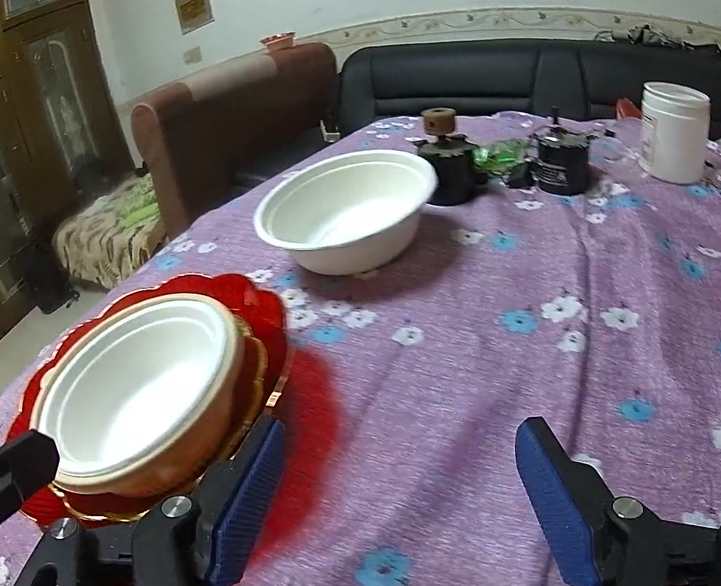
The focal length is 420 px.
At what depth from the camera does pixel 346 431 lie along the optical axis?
0.706 feet

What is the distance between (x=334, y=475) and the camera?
0.638 ft

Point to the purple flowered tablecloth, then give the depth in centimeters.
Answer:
(544, 386), 20.9 centimeters

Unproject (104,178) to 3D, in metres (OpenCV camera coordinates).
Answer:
(-2.046, -0.917, 2.811)

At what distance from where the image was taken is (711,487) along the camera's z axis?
13.1 centimetres

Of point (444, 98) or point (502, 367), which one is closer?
point (502, 367)

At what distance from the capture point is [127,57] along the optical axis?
8.075 ft

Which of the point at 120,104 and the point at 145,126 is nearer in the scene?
the point at 145,126

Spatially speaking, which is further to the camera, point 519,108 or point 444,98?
point 444,98

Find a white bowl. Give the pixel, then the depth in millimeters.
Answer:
(133, 378), 249 millimeters

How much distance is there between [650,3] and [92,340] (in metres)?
1.839

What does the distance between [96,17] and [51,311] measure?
223.8 cm

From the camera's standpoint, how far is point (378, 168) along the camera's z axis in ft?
1.244

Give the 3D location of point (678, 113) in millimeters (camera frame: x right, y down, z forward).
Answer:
(336, -202, 327)

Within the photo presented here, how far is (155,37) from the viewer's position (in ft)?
7.360

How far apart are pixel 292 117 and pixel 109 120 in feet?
6.976

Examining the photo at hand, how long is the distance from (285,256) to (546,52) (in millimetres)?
1353

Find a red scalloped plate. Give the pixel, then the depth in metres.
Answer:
(263, 311), 0.242 metres

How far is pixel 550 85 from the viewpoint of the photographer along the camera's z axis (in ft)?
3.937

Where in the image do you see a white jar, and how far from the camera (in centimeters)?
(674,134), 34.4 centimeters

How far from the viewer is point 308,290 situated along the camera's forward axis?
1.092 ft
